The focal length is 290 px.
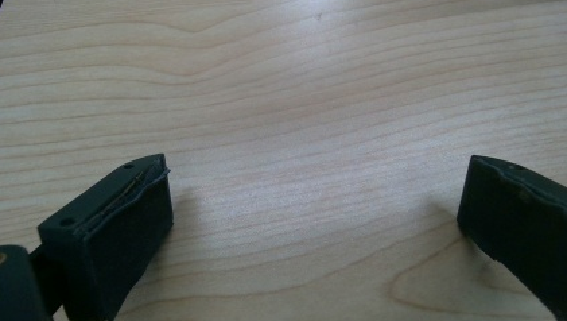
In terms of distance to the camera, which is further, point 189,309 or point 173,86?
point 173,86

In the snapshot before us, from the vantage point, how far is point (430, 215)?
3.88 inches

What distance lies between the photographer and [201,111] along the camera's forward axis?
0.117 meters

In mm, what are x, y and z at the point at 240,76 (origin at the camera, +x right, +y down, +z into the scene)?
(-18, -36, 123)

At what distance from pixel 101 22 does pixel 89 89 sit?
0.039m

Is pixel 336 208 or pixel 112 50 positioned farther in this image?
pixel 112 50

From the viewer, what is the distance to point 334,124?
0.373ft

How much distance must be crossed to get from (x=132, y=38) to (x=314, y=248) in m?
0.122

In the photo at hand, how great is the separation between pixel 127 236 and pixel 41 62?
0.114 meters

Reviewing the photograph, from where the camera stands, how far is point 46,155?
0.363 ft

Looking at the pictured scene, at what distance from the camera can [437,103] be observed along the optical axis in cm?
11.7

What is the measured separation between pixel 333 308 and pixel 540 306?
58 millimetres

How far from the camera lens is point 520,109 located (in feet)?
0.376

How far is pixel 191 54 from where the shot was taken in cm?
12.9

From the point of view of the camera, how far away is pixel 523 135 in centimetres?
11.0

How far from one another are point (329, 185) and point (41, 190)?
0.104 m

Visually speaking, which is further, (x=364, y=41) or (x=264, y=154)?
(x=364, y=41)

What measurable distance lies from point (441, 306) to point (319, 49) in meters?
0.106

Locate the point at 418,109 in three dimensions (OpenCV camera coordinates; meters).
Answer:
(0.053, -0.020, 0.115)

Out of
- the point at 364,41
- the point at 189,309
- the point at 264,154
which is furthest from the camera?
the point at 364,41

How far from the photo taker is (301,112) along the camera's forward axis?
0.380 ft

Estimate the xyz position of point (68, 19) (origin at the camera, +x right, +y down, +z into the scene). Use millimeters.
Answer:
(-103, -67, 139)

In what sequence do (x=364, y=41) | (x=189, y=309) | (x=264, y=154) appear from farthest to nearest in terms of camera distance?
1. (x=364, y=41)
2. (x=264, y=154)
3. (x=189, y=309)
